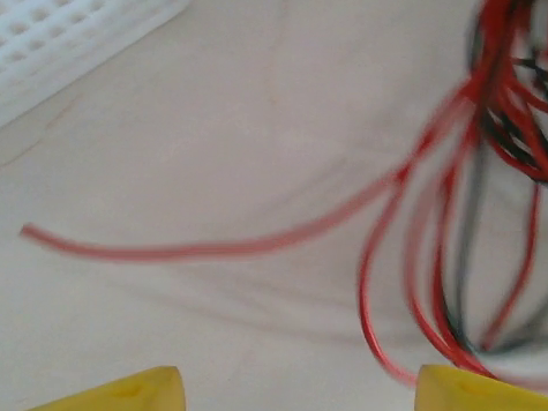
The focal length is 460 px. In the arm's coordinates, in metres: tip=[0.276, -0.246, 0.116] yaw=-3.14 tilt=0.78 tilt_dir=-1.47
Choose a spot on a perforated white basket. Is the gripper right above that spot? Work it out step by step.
Perforated white basket: pixel (22, 19)
Going straight down, the gripper lands at: (323, 383)
Gap right in the image ≈ -0.109 m
Gap up in the image ≈ 0.136 m
Image right, in the arm's axes = (cos(yaw), sin(yaw)) = (cos(-3.14), sin(-3.14)) = (-1.000, -0.002)
Image up, in the arm's axes = (-sin(yaw), cos(yaw)) = (0.002, -1.000)
Move = gap right × image right + gap up × image up = -0.109 × (-1.000, -0.002) + 0.136 × (0.002, -1.000) = (0.109, -0.136) m
Target = tip + move = (0.276, -0.246) + (0.109, -0.136) = (0.385, -0.382) m
Length of the move = √(0.109² + (-0.136)²) = 0.174 m
Lined up (within 0.02 m)? 0.174 ≥ 0.02, so no
